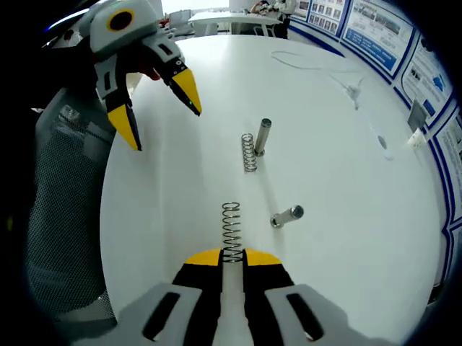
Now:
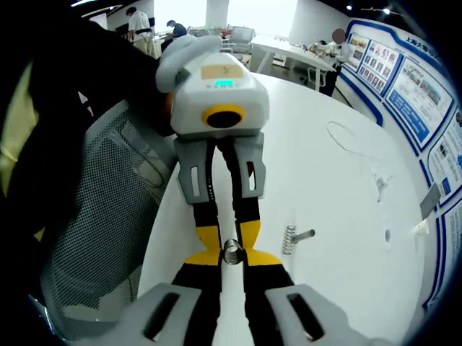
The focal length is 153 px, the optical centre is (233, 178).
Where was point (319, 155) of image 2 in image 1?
[266, 74]
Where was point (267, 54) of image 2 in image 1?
[208, 26]
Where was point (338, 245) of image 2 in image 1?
[323, 150]
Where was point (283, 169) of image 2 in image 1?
[224, 90]
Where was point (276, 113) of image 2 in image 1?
[212, 56]
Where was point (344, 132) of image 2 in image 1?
[294, 57]
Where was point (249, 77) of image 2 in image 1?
moved
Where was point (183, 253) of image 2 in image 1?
[128, 205]
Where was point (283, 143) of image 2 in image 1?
[221, 73]
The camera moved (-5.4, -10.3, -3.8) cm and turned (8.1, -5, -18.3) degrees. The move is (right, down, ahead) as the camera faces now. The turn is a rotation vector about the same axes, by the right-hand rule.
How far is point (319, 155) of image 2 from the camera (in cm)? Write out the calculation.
Same point in image 1: (266, 74)
Lens distortion: too large to triangulate
Estimated depth ≈ 35.0 cm
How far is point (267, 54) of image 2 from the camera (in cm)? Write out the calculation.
Same point in image 1: (208, 26)
Lens distortion: too large to triangulate
Estimated depth ≈ 139.8 cm
